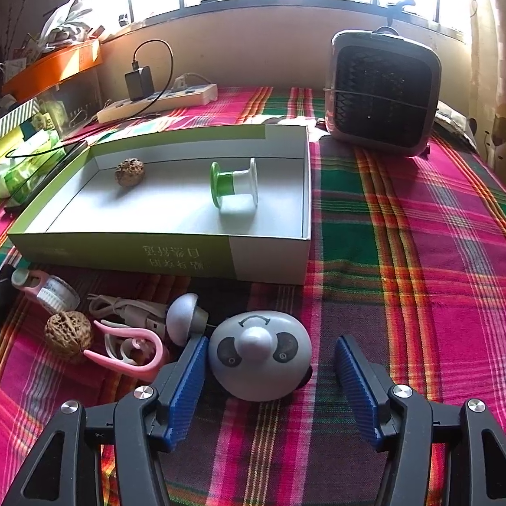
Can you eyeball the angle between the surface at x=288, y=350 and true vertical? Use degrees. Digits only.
68
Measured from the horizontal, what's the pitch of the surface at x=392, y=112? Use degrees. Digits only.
87
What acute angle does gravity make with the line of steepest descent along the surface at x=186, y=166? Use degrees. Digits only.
86
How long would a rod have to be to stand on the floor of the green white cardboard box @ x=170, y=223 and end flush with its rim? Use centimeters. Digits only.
3.5
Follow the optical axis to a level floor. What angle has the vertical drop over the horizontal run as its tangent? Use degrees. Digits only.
47
